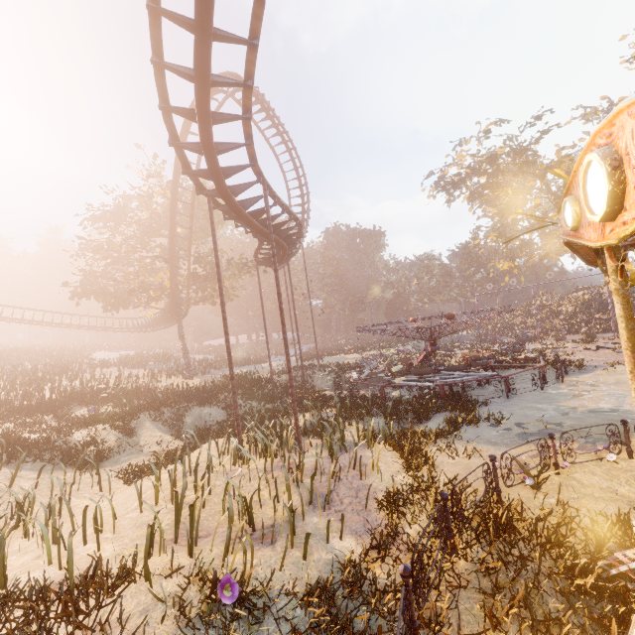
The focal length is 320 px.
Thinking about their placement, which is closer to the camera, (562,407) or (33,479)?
(33,479)

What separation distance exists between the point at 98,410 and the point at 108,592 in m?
17.6

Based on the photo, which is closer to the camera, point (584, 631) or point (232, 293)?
point (584, 631)

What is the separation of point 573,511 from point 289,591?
230 inches

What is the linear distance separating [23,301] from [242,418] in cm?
9123

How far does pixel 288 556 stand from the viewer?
5.89 meters

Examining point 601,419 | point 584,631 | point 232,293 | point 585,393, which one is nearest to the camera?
point 584,631

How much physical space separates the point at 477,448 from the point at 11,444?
56.6 ft

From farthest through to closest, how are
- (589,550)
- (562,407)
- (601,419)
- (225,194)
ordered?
1. (562,407)
2. (601,419)
3. (225,194)
4. (589,550)

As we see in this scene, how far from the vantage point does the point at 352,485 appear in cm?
864

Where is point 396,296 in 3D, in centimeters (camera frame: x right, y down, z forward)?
(1647, -446, 6631)

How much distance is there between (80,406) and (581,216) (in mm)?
25333

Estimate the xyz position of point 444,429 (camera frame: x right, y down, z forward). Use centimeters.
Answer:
(474, 419, 1191)

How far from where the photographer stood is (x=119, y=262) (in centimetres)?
2873

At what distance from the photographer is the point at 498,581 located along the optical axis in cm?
528

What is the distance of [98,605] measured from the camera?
179 inches

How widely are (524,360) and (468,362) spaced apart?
3716mm

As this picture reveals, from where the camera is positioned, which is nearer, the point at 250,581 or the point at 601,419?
the point at 250,581

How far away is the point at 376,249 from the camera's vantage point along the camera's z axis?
79.3 m

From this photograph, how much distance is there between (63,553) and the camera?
636 centimetres

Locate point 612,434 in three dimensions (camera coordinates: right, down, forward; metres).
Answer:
(8.14, 3.22, 8.76)

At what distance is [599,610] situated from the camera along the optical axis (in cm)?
461

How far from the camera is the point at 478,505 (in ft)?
21.8
